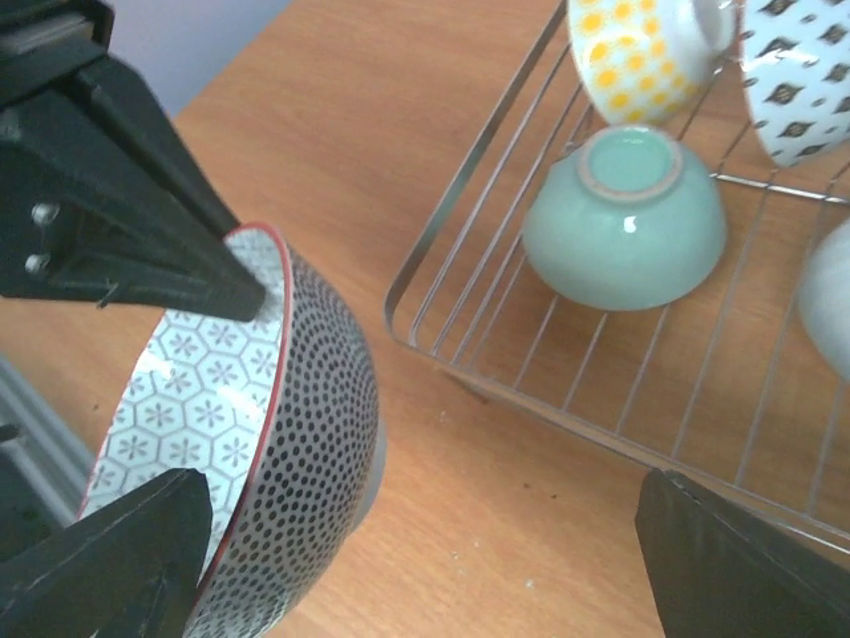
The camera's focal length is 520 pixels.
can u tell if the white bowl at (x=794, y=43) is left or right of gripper right
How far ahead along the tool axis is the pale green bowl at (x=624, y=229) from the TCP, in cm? about 19.7 cm
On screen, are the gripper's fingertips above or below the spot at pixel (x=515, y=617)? above
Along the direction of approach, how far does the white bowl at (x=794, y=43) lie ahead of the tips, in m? about 0.219 m
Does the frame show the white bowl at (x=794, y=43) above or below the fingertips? above
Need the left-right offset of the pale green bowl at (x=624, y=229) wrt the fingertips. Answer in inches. 4.1 in right
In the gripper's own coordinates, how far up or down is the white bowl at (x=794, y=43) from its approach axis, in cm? 8.2 cm up
